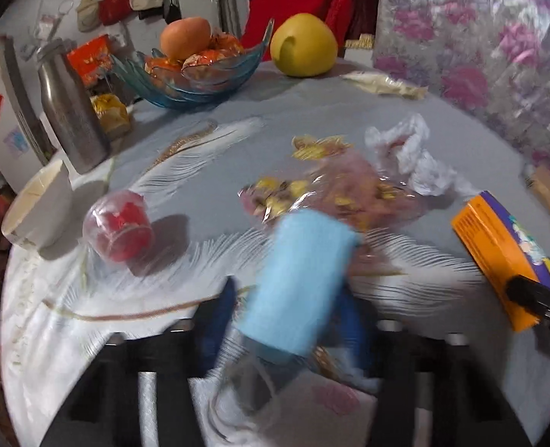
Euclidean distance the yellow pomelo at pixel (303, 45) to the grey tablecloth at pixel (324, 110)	16 centimetres
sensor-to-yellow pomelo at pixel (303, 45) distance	32 centimetres
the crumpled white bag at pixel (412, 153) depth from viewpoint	14 centimetres
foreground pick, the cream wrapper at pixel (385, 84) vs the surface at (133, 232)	the surface at (133, 232)
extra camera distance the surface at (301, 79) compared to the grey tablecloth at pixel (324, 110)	9 centimetres
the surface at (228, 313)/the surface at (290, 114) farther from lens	the surface at (290, 114)
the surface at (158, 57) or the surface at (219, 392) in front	the surface at (219, 392)
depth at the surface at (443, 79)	37 centimetres
